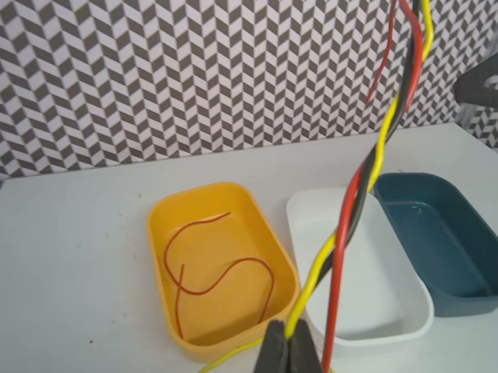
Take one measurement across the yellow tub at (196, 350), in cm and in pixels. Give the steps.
True size ≈ 26.0 cm
Opposite edges: (182, 191), (251, 341)
Size in pixels = sqrt((251 - 182)^2 + (341 - 191)^2) = 165 px
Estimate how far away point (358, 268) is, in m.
0.490
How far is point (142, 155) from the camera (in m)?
0.647
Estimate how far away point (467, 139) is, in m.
0.841
